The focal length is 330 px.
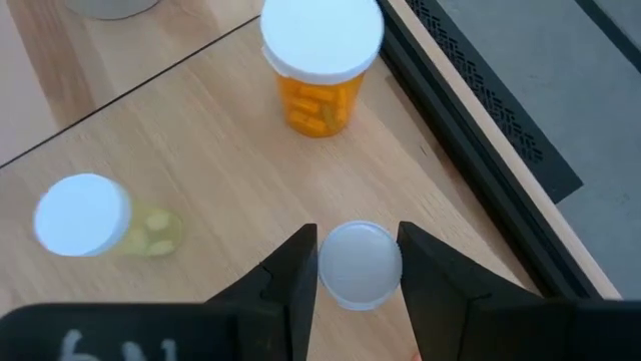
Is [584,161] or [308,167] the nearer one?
[308,167]

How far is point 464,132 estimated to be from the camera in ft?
0.708

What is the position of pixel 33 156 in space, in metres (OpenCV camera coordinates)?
(-0.152, -0.013, 0.169)

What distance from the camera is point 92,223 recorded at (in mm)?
101

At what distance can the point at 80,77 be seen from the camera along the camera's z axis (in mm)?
231

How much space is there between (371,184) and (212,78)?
10.8cm

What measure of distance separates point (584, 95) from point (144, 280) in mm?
1578

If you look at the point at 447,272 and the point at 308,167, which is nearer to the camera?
the point at 447,272

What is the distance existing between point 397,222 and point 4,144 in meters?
0.260

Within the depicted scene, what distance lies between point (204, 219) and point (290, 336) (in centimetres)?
10.7

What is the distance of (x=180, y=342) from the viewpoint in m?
0.037

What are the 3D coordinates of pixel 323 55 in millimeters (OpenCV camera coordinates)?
(0, -45, 116)

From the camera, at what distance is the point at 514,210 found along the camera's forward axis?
0.203 m

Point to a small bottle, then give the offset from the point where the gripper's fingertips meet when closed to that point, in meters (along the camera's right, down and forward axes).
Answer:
(358,265), offset (0.000, 0.007, -0.010)

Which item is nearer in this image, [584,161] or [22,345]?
[22,345]

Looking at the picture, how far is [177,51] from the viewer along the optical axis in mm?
240

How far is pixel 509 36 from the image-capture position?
4.270 feet

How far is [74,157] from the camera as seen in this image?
0.557 feet
